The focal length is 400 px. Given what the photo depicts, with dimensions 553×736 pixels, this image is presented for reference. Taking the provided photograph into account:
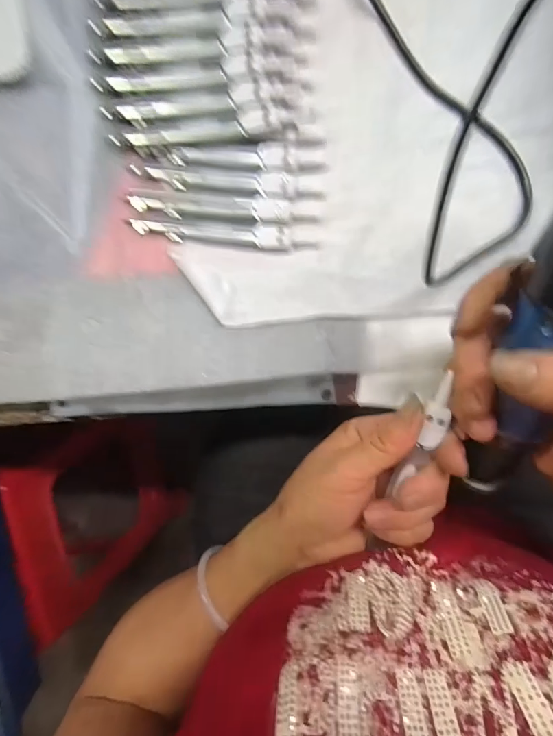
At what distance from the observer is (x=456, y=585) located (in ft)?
0.729

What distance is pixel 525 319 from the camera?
164 mm

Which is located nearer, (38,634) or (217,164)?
(217,164)

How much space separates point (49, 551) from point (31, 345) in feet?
1.423

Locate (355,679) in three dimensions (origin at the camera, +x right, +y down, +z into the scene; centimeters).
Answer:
(3.7, 14.5, 18.5)

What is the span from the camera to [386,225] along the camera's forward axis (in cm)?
25.9

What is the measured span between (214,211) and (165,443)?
0.688m

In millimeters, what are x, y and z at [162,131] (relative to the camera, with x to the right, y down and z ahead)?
(-73, -153, 256)

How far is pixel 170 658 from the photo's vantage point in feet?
0.865

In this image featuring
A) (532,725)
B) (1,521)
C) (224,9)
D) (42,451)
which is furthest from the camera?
(42,451)

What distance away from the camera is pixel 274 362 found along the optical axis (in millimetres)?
269

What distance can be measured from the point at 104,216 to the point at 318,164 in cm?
14.7

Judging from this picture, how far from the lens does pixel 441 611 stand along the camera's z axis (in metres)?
0.214

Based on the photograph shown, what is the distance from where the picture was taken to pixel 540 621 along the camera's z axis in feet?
0.643

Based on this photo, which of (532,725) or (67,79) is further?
(67,79)

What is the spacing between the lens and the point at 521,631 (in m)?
0.195

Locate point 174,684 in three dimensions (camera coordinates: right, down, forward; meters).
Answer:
(-0.066, 0.204, 0.256)

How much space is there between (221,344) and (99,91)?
180mm

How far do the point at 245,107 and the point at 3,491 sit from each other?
0.527 m

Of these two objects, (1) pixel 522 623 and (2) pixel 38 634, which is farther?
(2) pixel 38 634

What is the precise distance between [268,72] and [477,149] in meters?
0.139

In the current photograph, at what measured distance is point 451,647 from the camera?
20.2cm

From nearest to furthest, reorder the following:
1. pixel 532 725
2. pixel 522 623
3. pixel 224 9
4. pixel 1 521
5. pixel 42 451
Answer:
pixel 532 725
pixel 522 623
pixel 224 9
pixel 1 521
pixel 42 451
